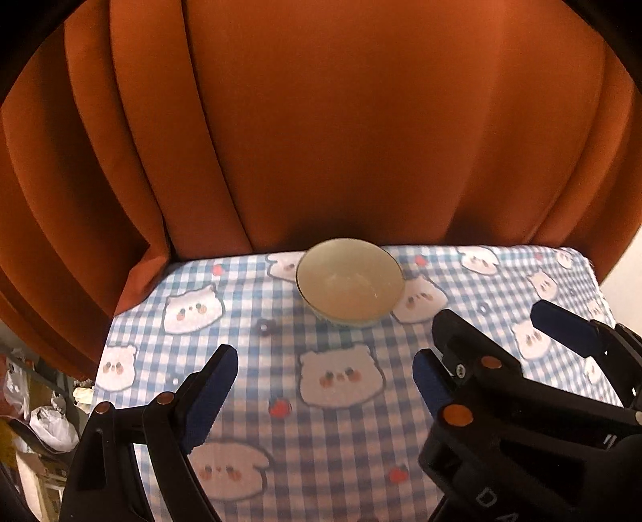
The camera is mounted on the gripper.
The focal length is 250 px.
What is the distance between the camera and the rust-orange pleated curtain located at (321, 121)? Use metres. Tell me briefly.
About 0.238 m.
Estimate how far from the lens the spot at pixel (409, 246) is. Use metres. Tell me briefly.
0.413 m.
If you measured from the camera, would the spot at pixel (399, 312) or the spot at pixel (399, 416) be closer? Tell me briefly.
The spot at pixel (399, 416) is in front.
